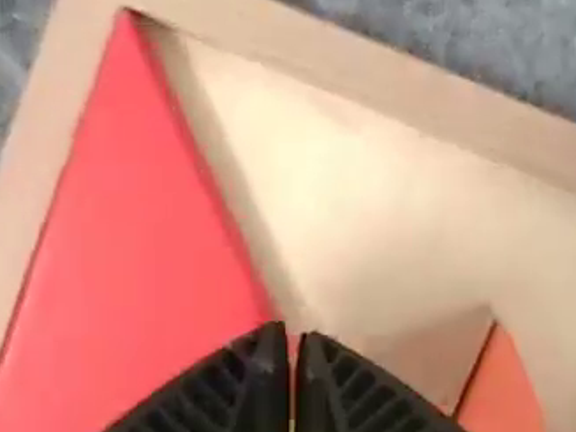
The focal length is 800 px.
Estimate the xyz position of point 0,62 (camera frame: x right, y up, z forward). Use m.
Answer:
(-0.049, 0.026, 0.139)

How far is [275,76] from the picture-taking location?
0.455 ft

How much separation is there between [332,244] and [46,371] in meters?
0.053

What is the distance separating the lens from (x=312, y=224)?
14.2 centimetres

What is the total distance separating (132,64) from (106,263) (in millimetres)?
33

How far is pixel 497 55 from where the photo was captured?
14.0 cm

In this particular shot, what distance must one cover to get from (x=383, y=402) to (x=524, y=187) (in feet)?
0.175

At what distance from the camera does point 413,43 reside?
13.9 cm

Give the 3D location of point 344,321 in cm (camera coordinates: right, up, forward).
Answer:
(1.0, -1.9, 14.4)

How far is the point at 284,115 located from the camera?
0.458 feet

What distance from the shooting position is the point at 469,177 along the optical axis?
0.463ft

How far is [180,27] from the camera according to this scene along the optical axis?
13.1 cm

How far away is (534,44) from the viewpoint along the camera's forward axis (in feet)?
0.457

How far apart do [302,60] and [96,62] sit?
0.033m

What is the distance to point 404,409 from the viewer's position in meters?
0.106

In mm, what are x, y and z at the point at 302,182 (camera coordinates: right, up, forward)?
(3, 6, 141)

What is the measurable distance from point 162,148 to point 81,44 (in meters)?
0.021
